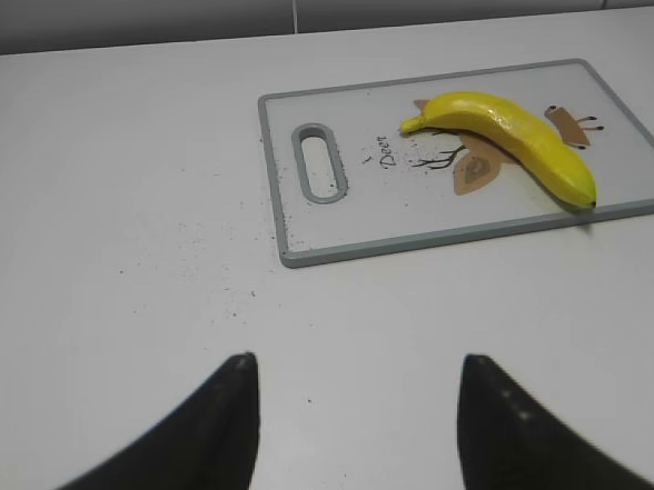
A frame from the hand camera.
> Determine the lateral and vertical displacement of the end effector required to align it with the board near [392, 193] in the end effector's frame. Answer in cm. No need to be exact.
right 3 cm / down 5 cm
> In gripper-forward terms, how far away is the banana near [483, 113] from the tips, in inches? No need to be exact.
approx. 16 in
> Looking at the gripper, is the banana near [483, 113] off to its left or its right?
right
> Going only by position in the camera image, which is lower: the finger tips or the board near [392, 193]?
the finger tips
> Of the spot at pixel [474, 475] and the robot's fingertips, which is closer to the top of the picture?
the robot's fingertips
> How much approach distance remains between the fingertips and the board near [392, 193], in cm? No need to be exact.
approx. 36 cm
